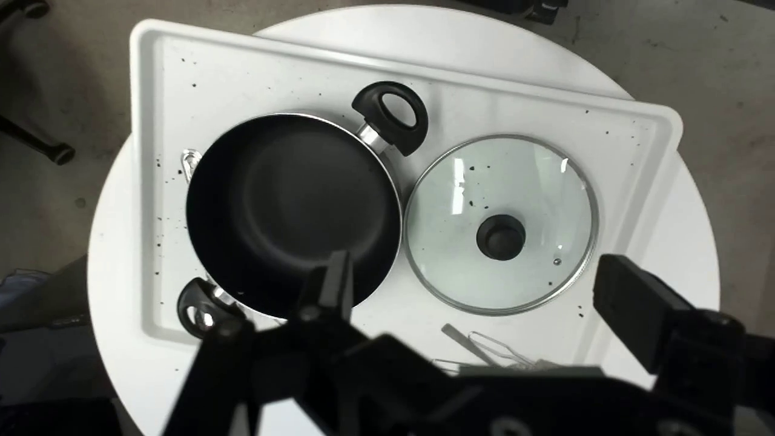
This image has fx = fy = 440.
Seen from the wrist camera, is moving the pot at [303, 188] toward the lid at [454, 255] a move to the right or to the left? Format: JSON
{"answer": "right"}
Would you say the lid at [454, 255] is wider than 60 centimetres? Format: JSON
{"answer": false}
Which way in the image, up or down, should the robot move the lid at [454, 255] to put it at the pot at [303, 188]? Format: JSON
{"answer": "up"}
